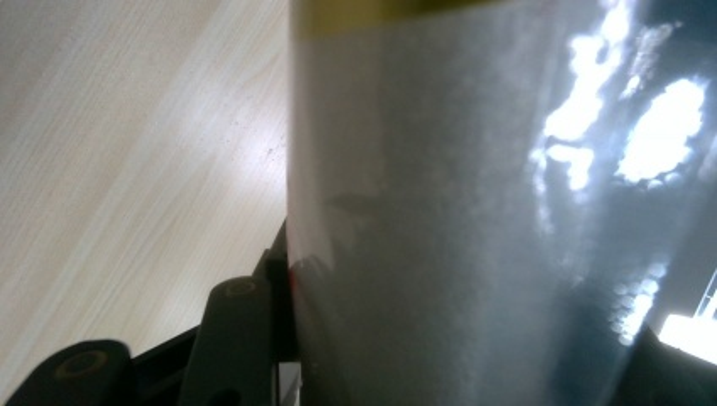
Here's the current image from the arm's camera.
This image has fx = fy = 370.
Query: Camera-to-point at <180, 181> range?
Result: 9.3 in
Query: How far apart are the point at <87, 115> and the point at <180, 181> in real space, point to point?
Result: 3.2 in
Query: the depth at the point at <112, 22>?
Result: 5.9 in
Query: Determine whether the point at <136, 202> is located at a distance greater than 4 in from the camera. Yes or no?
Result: yes
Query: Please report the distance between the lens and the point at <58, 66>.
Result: 5.5 in
